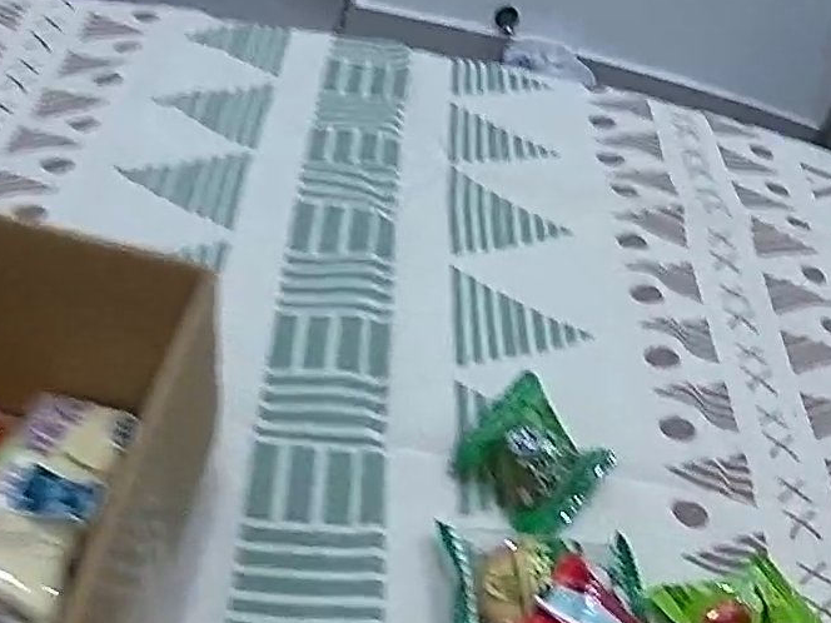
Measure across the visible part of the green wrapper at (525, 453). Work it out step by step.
Real size ≈ 5.7 cm
Edge pixels: (480, 413), (583, 503)
Size in pixels = √((583 − 480)² + (503 − 413)²) = 137 px
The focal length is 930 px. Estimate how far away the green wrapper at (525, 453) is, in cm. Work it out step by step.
Distance = focal length × real size ÷ size in pixels = 930 × 5.7 ÷ 137 = 38.7 cm
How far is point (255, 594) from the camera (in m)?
0.323
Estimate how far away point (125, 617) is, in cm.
23.9
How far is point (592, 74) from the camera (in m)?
1.505
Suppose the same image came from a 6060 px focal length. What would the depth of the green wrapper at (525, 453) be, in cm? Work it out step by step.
Distance = focal length × real size ÷ size in pixels = 6060 × 5.7 ÷ 137 = 252.1 cm
